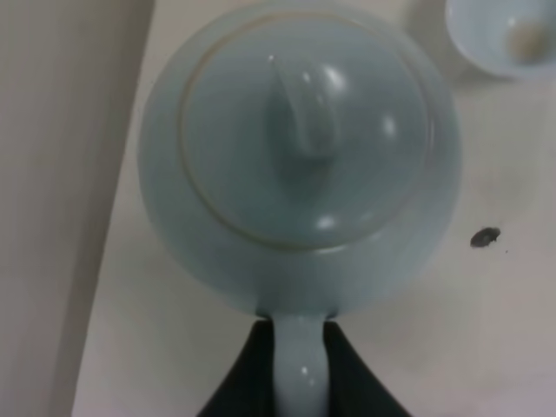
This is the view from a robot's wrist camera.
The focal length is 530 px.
the cup @ [504, 36] z-depth: 21.5 cm
more distant of the spot at [216, 371] / the spot at [43, 327]: The spot at [43, 327]
3D dist the cup @ [504, 36] to the spot at [216, 371]: 20.2 cm
depth of the spot at [206, 380]: 26.9 cm
